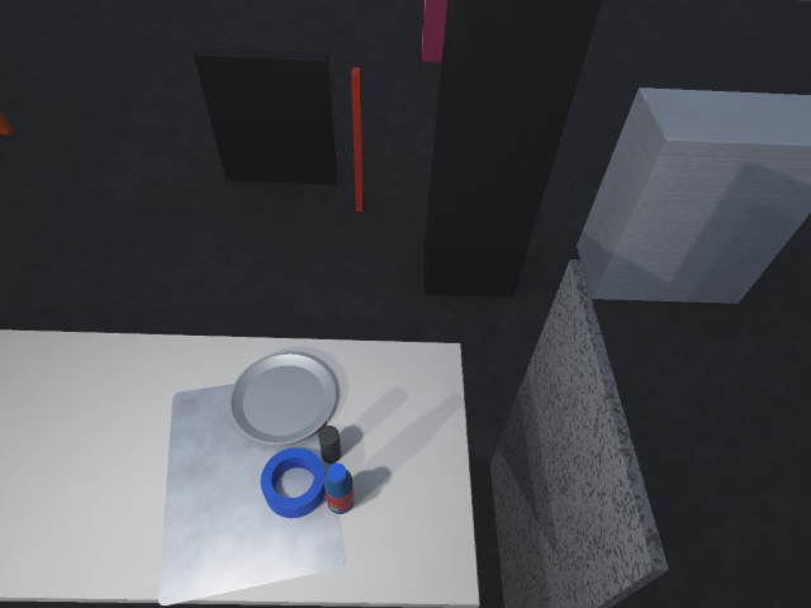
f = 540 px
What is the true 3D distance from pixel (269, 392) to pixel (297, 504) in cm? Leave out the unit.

27.0

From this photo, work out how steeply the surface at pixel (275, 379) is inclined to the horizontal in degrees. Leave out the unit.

0

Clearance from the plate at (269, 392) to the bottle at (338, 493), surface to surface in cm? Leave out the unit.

11.5

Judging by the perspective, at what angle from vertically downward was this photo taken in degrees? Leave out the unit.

40

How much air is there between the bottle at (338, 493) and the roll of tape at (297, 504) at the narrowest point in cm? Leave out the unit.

0.8

